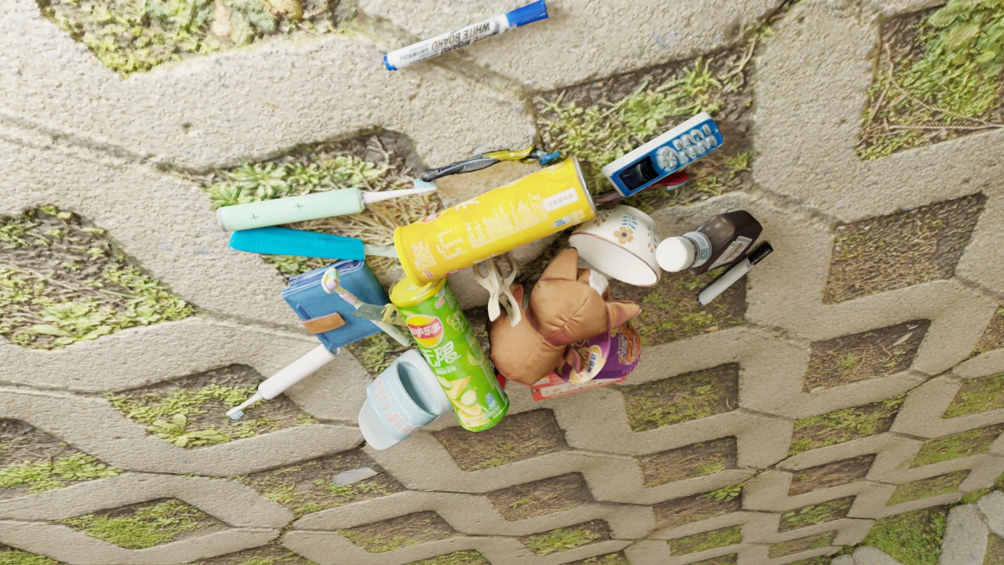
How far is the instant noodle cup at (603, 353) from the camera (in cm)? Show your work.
Opposite edges: (555, 373), (640, 339)
True size parallel to the image plane ≈ 12.6 cm
Size in the image = √((640 − 555)² + (373 − 339)²) = 92 px
Focal length ≈ 720 px
Distance from the camera = focal length × true size ÷ size in the image = 720 × 12.6 ÷ 92 = 98.6 cm
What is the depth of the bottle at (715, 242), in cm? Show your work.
Opposite edges: (661, 268), (760, 223)
True size parallel to the image plane ≈ 12.4 cm
Size in the image = √((760 − 661)² + (268 − 223)²) = 109 px
Distance from the camera = focal length × true size ÷ size in the image = 720 × 12.4 ÷ 109 = 81.9 cm
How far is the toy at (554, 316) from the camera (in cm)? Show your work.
Opposite edges: (489, 356), (606, 279)
True size parallel to the image plane ≈ 17.5 cm
Size in the image = √((606 − 489)² + (356 − 279)²) = 140 px
Distance from the camera = focal length × true size ÷ size in the image = 720 × 17.5 ÷ 140 = 90.0 cm
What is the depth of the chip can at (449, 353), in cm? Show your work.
Opposite edges: (406, 276), (490, 428)
True size parallel to the image plane ≈ 21.4 cm
Size in the image = √((490 − 406)² + (428 − 276)²) = 174 px
Distance from the camera = focal length × true size ÷ size in the image = 720 × 21.4 ÷ 174 = 88.6 cm
